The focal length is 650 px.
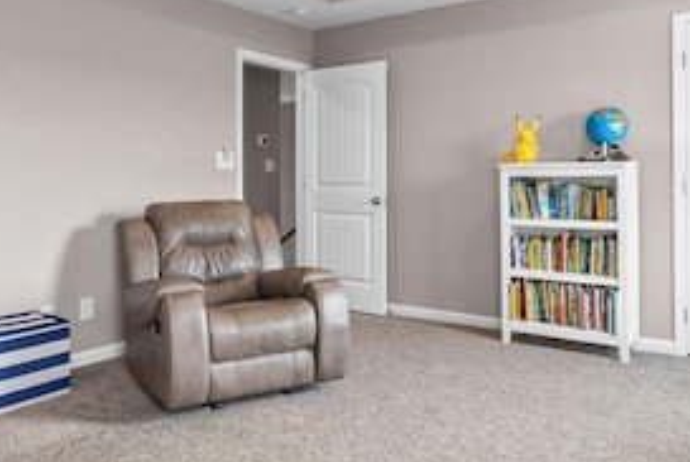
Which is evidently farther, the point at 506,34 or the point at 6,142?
the point at 506,34

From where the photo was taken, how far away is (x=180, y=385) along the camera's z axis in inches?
112

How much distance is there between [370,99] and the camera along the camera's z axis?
4.91 metres

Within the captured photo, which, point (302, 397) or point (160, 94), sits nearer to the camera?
point (302, 397)

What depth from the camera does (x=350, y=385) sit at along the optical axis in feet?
11.1

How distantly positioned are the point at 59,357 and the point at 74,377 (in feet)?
1.20

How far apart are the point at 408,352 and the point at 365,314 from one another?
1074 millimetres

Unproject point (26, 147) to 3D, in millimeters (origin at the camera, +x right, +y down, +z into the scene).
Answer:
(-1685, -450, 3348)

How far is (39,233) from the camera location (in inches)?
136

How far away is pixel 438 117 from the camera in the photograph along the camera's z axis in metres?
4.68

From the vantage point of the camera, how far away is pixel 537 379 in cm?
352

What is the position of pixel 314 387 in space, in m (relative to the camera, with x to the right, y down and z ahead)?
(-0.16, 0.76, 3.33)

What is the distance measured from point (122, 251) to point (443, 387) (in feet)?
6.09

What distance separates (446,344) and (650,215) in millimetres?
1460

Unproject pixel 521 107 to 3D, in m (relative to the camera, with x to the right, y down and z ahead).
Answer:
(1.17, -0.84, 4.32)

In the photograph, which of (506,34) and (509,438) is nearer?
(509,438)

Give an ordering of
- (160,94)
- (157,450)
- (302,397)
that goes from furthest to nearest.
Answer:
(160,94) > (302,397) > (157,450)

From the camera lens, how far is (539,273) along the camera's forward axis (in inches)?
162

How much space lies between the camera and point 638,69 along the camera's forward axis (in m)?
3.90

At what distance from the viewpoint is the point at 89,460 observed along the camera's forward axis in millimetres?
2518

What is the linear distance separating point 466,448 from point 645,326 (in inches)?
76.2

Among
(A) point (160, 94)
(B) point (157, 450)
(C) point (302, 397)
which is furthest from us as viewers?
(A) point (160, 94)

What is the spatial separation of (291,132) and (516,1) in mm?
3255
